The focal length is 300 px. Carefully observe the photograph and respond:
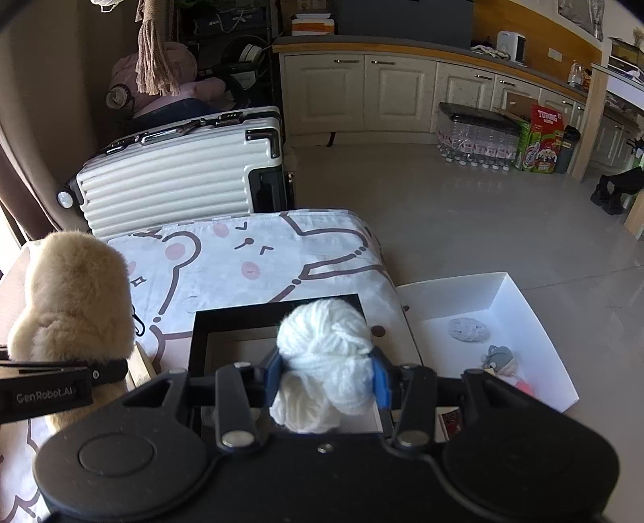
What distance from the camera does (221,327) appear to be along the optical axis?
0.365m

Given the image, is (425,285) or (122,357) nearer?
(122,357)

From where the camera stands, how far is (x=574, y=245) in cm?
83.5

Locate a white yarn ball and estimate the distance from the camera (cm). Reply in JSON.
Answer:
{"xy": [326, 350], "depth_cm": 12.4}

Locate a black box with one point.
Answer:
(278,311)

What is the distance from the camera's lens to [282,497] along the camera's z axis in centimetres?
4.1

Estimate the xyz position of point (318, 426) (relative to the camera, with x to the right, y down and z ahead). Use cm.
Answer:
(-0.4, 6.3, 11.8)

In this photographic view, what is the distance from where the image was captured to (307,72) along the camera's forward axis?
1.096 meters

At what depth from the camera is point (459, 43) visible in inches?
44.28

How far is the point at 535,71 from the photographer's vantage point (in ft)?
3.494

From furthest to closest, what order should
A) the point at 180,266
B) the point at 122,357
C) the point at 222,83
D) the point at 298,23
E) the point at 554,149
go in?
1. the point at 554,149
2. the point at 298,23
3. the point at 222,83
4. the point at 180,266
5. the point at 122,357

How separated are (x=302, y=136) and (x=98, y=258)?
4.424 feet

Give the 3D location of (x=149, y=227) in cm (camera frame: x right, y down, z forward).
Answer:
(-40.7, -11.7, 58.6)

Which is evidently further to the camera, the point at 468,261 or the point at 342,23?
the point at 342,23

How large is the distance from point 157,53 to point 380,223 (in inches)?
29.58

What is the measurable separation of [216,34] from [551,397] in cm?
168.0

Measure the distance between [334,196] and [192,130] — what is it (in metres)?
0.583

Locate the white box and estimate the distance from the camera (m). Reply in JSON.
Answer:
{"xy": [519, 305], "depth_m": 0.519}

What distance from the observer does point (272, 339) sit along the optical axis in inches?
15.39

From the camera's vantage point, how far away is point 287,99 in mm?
1178
